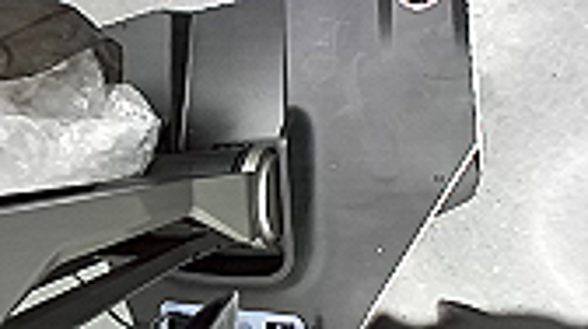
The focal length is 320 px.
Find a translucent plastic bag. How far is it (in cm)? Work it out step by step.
Position in the image: (82, 124)
Edges: (66, 61), (83, 178)
Span in pixels = sqrt((83 - 66)**2 + (178 - 61)**2) = 118 px
Physical span ~ 12.0 cm
Depth = focal length * physical span / span in pixels = 320 * 12.0 / 118 = 32.5 cm
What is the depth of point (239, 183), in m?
0.309
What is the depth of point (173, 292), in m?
0.452
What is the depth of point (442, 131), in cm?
36.1
